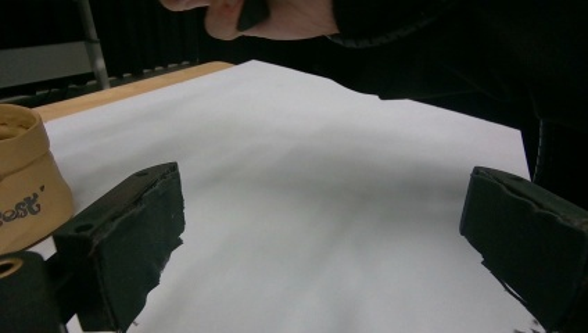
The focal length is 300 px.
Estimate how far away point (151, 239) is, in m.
0.07
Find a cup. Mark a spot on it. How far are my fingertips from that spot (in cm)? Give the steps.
Where the fingertips would meet: at (319, 186), depth ≈ 11.4 cm
Cup: at (24, 181), depth ≈ 18.3 cm
Forward = object depth - fingertip depth = 18.3 - 11.4 = 6.9 cm
Right of the fingertips ≈ -17.5 cm
Down from the fingertips ≈ 0.1 cm
Straight-line distance = √(forward² + right² + down²) = √(6.9² + (-17.5)² + 0.1²) = 18.8 cm
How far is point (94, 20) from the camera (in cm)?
181.3
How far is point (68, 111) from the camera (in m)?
0.40
